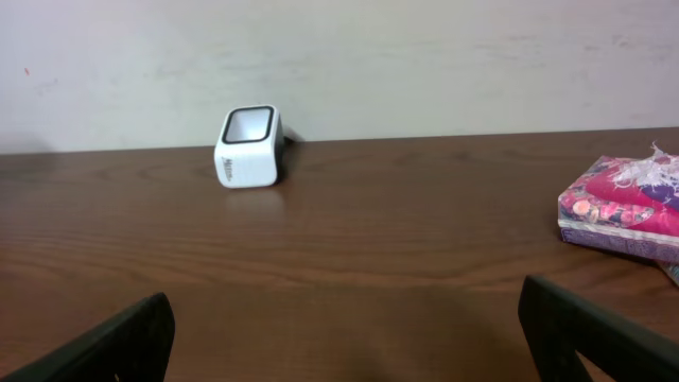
Forward gap along the approach axis between gripper tips and the packet at 626,207? A rough figure will do.
=> About 19 centimeters
By how much, and which way, is the packet at 626,207 off to the side of the gripper? A rough figure will do.
=> Right by 25 centimeters
